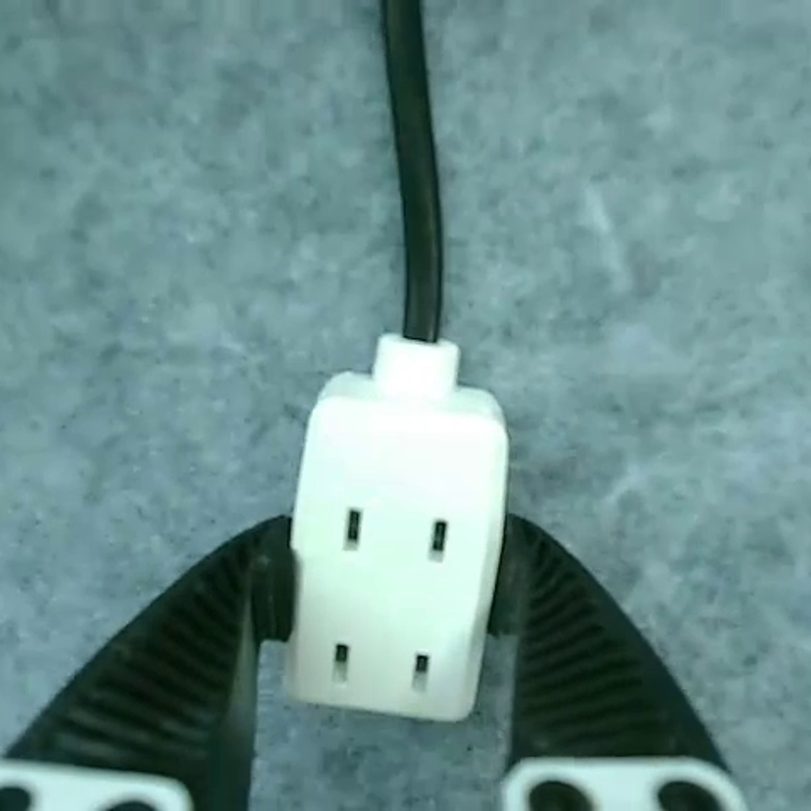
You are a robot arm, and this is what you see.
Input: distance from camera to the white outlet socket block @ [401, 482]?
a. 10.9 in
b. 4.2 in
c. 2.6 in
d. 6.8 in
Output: b
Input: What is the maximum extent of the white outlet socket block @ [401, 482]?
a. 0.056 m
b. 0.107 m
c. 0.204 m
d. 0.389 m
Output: a
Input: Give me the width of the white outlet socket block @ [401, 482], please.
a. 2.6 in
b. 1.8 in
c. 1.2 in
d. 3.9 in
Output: c
